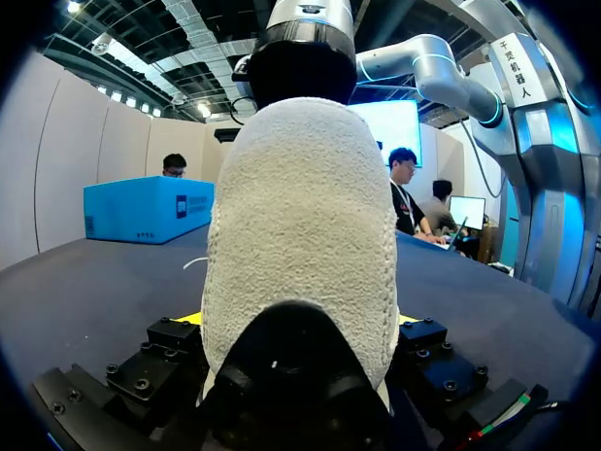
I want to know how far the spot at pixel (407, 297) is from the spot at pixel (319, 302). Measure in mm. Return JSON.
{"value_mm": 186}

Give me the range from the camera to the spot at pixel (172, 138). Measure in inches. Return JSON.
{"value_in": 81.2}

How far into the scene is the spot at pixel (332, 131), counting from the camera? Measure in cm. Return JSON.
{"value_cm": 6.8}

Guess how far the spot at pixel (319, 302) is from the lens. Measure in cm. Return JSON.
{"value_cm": 5.3}

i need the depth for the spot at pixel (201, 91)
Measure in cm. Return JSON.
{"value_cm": 421.0}

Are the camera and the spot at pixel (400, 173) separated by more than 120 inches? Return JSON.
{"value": false}

